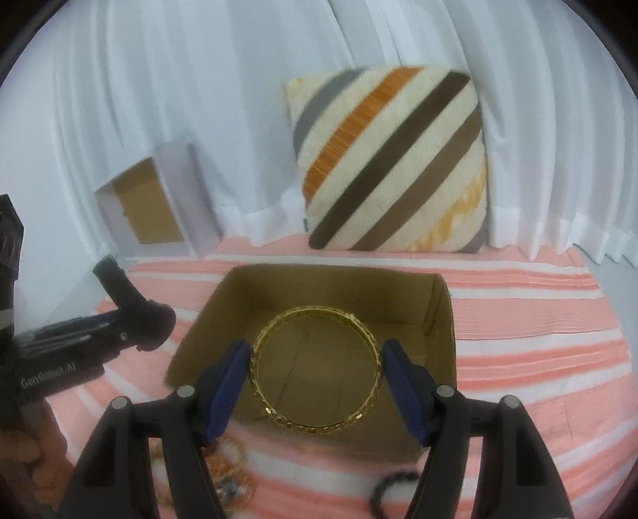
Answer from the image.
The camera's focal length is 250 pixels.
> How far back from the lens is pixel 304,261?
50.0 cm
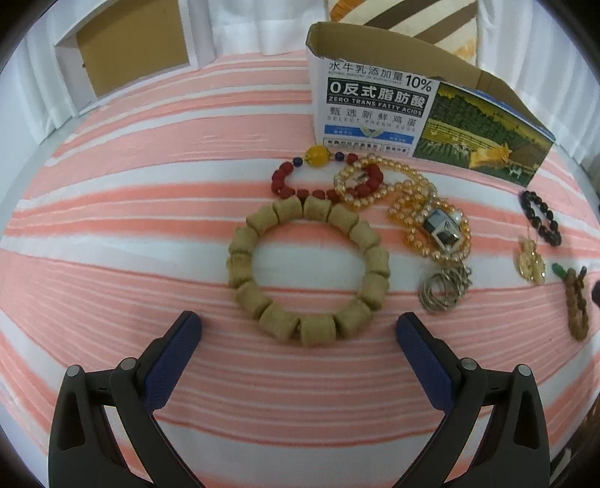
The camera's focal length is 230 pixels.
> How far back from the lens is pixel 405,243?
13.2 cm
